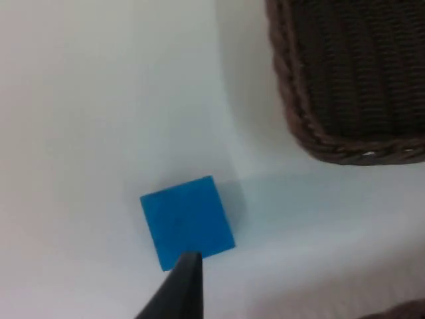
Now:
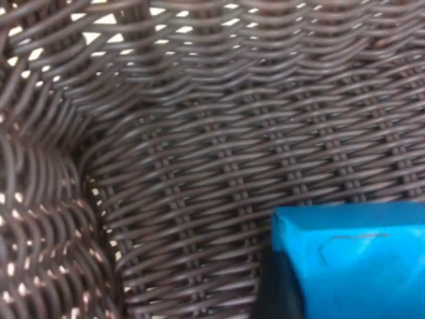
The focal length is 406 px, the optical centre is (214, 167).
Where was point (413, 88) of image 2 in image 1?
out of view
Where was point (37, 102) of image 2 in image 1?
out of view
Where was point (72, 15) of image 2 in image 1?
out of view
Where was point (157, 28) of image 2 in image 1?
out of view
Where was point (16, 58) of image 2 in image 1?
out of view
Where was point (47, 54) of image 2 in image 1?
out of view
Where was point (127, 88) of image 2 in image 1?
out of view
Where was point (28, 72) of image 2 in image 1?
out of view
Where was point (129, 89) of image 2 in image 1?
out of view
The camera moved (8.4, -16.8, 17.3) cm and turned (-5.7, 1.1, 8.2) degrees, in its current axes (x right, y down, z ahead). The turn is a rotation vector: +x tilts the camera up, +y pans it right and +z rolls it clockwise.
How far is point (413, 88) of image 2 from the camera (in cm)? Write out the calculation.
Same point in image 1: out of view, so can't triangulate
Estimated depth ~ 16.8 cm
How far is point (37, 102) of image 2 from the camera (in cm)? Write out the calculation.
Same point in image 1: out of view, so can't triangulate
Estimated depth ~ 12.5 cm
